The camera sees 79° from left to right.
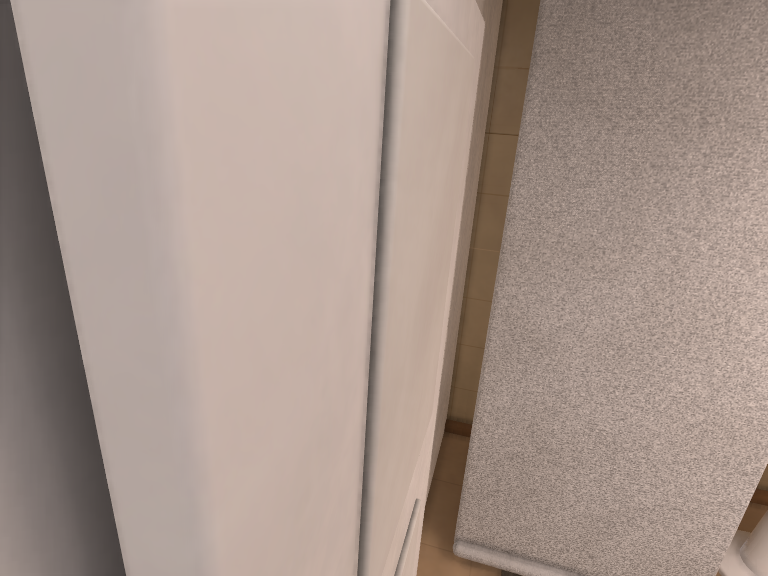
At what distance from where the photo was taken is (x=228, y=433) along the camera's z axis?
0.183 metres

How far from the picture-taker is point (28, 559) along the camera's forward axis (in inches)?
7.97

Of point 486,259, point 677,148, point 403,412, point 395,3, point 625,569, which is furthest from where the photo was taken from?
point 486,259

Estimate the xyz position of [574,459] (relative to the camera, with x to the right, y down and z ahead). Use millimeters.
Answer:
(734, 660, 1782)

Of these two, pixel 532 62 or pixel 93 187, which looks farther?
pixel 532 62

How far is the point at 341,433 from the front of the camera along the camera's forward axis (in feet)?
1.119

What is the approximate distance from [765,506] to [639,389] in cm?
170.1

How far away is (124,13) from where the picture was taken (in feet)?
0.382

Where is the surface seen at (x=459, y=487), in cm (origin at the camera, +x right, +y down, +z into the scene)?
(40.9, 108.1, 250.7)

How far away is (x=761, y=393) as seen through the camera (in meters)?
1.512

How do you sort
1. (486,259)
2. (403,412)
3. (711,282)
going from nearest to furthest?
(403,412)
(711,282)
(486,259)

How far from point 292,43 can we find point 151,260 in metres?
0.105

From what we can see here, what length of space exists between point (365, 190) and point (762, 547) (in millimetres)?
2712

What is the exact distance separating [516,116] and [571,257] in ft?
3.426

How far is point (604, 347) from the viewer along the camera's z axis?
1.603 meters

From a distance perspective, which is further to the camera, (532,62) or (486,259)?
(486,259)

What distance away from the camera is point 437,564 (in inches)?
81.68

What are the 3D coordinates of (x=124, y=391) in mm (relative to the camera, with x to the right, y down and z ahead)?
(-91, 36, 163)

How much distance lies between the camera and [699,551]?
1.767 m

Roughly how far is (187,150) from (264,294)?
7.3 centimetres

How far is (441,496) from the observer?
2.441 m

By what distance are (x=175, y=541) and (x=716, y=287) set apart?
66.44 inches

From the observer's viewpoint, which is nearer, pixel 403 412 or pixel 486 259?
pixel 403 412
